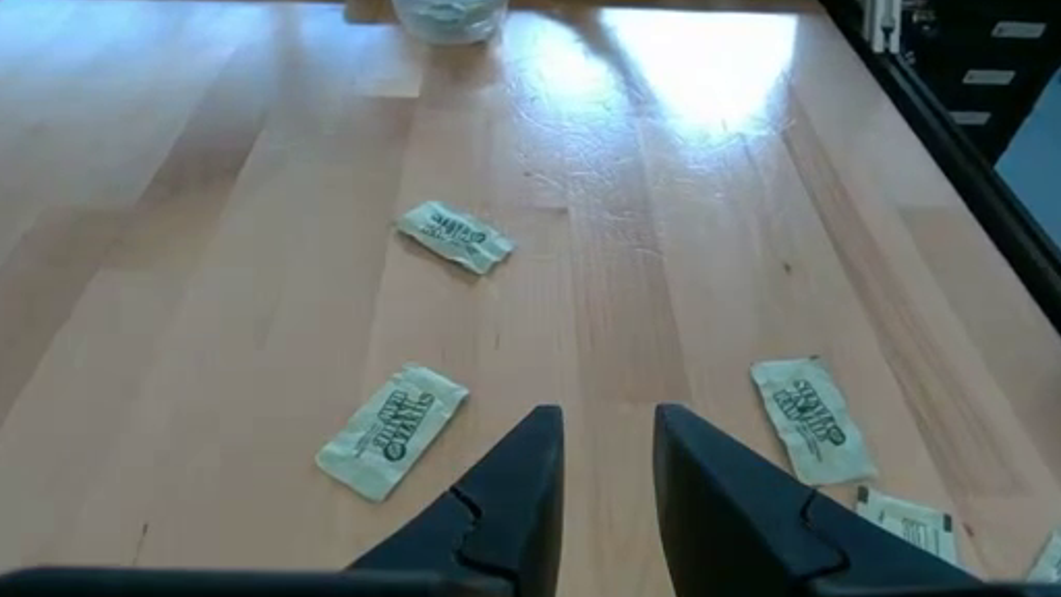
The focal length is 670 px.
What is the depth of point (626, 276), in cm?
35.1
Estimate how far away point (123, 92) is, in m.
0.451
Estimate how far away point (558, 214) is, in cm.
38.7
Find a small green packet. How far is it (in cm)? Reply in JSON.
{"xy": [367, 457], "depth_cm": 26.6}
